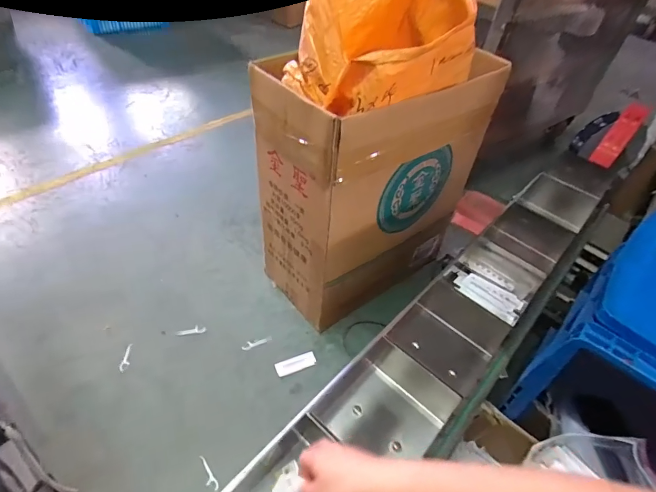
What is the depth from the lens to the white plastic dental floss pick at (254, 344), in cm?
96.0
